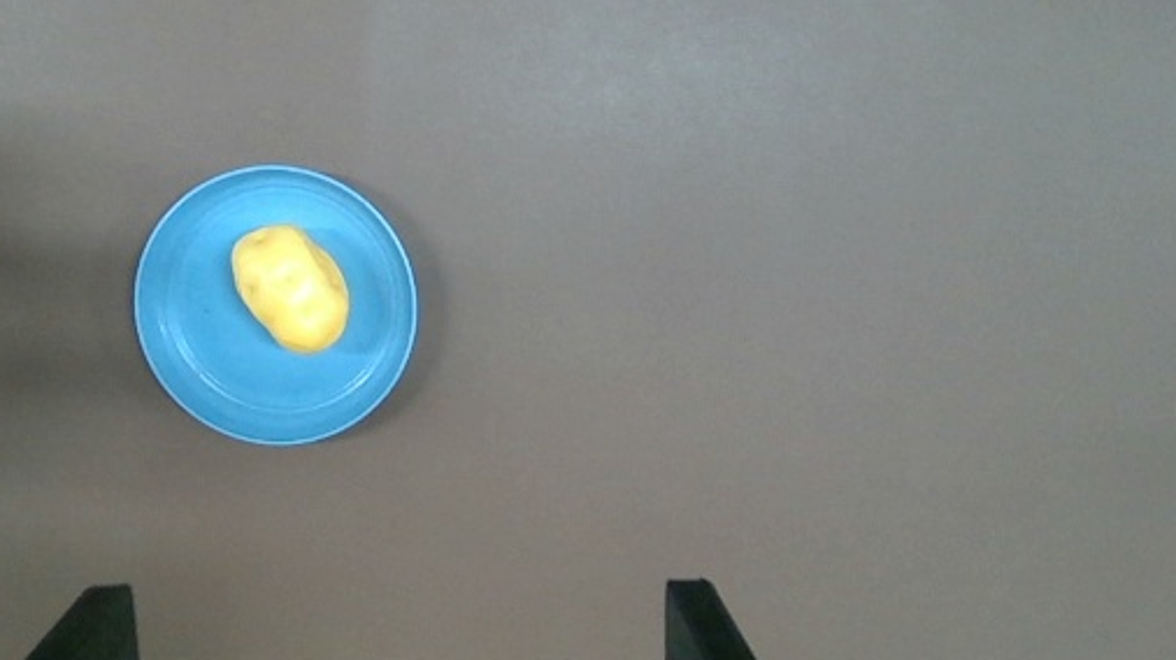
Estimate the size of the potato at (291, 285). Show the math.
Real span: about 9.1 cm
Edge pixels: (250, 236), (337, 338)
Span in the image = sqrt((337 - 250)^2 + (338 - 236)^2) = 134 px
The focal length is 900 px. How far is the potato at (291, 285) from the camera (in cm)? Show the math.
Depth = focal length * real span / span in the image = 900 * 9.1 / 134 = 61.1 cm
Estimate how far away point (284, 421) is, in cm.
64.7
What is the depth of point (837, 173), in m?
0.631
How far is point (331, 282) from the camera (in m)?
0.604
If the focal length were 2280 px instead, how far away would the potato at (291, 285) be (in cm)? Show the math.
Depth = focal length * real span / span in the image = 2280 * 9.1 / 134 = 154.8 cm
